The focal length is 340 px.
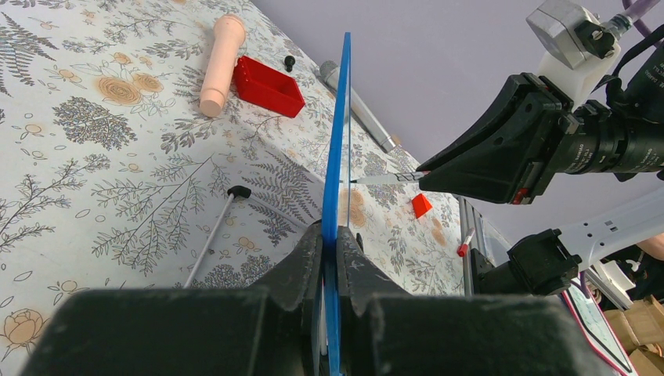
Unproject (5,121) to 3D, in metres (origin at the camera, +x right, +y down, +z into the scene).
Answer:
(-0.245, -0.052, 0.249)

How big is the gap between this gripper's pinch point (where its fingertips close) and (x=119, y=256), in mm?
181

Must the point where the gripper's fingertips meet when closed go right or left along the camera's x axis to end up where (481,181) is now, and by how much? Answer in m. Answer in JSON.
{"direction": "right", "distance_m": 0.136}

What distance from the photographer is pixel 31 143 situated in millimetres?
251

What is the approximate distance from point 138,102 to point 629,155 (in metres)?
0.457

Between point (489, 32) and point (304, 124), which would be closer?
point (304, 124)

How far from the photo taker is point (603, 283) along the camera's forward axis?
1191 millimetres

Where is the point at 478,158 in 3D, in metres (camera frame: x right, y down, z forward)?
(0.124, -0.028, 0.289)

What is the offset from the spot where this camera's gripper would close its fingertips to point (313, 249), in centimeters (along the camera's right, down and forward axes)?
(-0.4, 0.0, -3.9)

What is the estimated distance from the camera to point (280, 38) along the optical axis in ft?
2.376

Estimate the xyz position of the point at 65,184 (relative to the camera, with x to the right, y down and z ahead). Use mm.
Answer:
(-201, -5, 249)

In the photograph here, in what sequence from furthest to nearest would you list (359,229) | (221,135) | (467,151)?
(359,229)
(221,135)
(467,151)

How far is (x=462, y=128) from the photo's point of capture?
780mm

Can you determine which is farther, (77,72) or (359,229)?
(359,229)

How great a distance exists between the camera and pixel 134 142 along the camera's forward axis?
312 mm

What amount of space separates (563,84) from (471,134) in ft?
0.251

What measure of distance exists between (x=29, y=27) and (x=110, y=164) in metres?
0.168

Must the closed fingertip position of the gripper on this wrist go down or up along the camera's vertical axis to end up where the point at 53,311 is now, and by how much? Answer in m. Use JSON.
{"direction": "down", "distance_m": 0.053}

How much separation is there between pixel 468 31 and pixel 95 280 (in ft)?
2.448

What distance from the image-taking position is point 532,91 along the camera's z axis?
27.1 cm

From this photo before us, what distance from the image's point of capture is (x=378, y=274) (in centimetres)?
9.1

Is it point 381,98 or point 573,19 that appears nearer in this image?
point 573,19

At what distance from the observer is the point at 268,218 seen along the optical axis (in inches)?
14.38

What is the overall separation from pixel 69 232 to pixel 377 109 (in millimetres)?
685

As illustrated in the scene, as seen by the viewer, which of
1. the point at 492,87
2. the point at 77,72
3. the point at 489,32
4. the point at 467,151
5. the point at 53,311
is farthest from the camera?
the point at 492,87

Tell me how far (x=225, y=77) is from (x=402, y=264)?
347 millimetres

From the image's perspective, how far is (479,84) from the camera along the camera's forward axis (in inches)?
28.64
